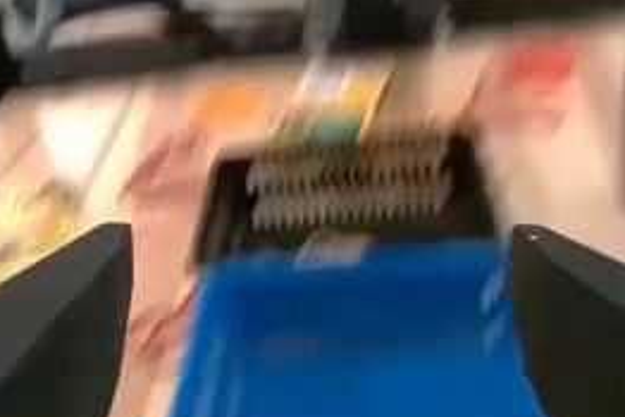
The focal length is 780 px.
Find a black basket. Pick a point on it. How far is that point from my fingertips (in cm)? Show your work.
Where the fingertips would meet: at (321, 254), depth ≈ 10.9 cm
Black basket: at (461, 222), depth ≈ 44.9 cm
Forward = object depth − fingertip depth = 44.9 − 10.9 = 34.0 cm
Right of the fingertips ≈ 11.4 cm
Down from the fingertips ≈ 4.0 cm
Distance = √(forward² + right² + down²) = √(34.0² + 11.4² + 4.0²) = 36.1 cm
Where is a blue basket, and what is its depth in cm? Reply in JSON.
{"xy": [349, 358], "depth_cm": 38.0}
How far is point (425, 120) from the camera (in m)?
0.565
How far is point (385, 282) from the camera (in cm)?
36.2
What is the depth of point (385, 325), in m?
0.372
